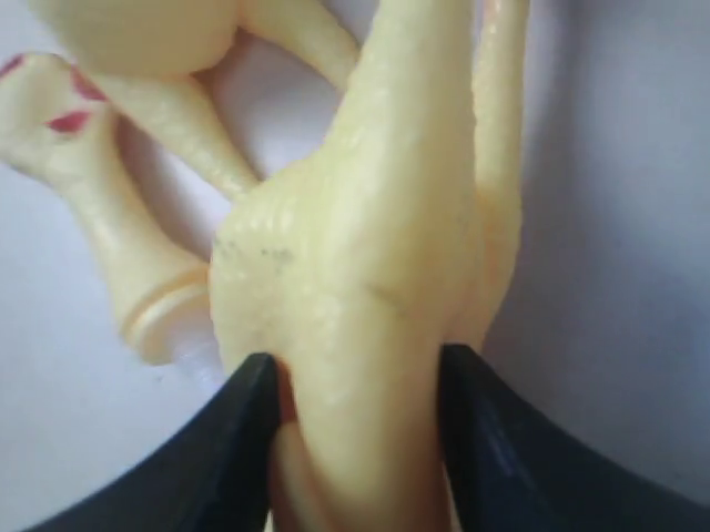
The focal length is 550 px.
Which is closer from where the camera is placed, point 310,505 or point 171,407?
point 310,505

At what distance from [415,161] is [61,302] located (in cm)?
21.4

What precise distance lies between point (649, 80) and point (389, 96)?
0.413 ft

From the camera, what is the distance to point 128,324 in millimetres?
185

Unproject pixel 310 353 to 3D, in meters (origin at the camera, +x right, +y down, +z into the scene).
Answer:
(-0.007, 0.018, 0.092)

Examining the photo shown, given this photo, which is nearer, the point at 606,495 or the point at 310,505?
the point at 606,495

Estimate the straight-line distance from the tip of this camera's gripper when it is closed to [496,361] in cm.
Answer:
7.1

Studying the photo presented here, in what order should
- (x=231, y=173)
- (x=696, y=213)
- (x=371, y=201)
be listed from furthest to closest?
(x=231, y=173), (x=696, y=213), (x=371, y=201)

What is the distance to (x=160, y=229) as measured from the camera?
0.702ft

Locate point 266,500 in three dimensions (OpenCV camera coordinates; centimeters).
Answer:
(-1.6, 4.8, 10.3)

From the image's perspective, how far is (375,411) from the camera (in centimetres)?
8.8

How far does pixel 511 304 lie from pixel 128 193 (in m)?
0.149

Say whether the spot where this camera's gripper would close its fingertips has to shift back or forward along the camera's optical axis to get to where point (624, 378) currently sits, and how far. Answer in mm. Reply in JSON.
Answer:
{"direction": "forward", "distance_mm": 43}

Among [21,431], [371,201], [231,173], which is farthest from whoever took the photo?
[21,431]

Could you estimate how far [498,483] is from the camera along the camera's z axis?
7.8 cm

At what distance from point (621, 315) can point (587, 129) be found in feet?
0.196

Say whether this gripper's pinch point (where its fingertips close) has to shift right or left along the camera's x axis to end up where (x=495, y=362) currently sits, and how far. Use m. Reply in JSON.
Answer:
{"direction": "right", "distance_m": 0.044}

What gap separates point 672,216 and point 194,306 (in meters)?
0.155

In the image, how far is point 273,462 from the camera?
104 mm

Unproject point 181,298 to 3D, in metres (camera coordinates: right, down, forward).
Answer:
(-0.058, 0.019, 0.186)

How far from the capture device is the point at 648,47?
0.174 meters

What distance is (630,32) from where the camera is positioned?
0.176 meters

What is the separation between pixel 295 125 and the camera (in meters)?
0.214

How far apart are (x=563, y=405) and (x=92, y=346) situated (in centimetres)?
18.6

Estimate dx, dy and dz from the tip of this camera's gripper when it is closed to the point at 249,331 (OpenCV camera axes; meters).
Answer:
(-0.024, -0.015, -0.003)

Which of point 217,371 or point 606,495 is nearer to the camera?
point 606,495

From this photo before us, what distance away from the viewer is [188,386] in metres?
0.214
